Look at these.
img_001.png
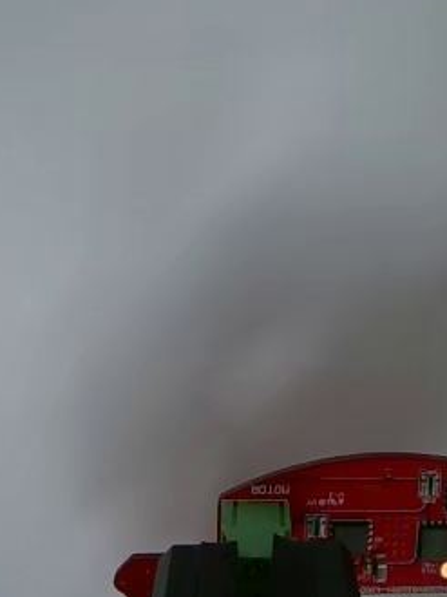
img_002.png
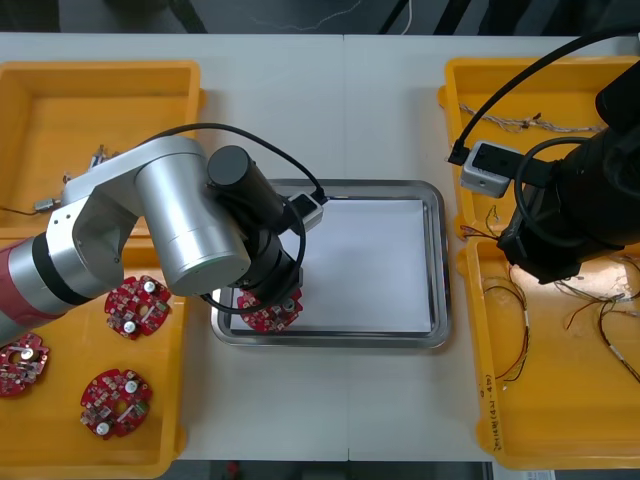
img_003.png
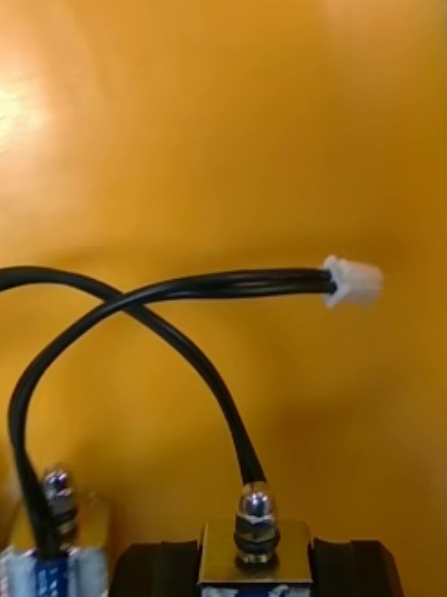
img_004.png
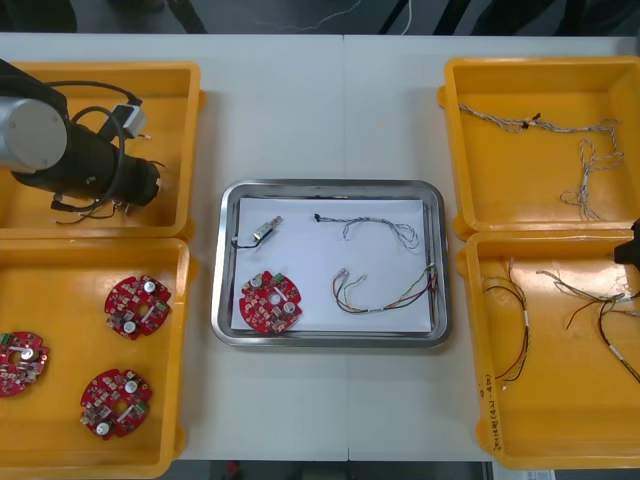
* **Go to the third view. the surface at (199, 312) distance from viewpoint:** 11.7 cm
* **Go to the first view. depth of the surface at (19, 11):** 12.4 cm
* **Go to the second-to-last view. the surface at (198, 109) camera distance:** 11.0 cm
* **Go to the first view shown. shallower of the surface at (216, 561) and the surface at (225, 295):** the surface at (216, 561)
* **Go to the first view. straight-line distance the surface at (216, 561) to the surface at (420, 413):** 6.9 cm
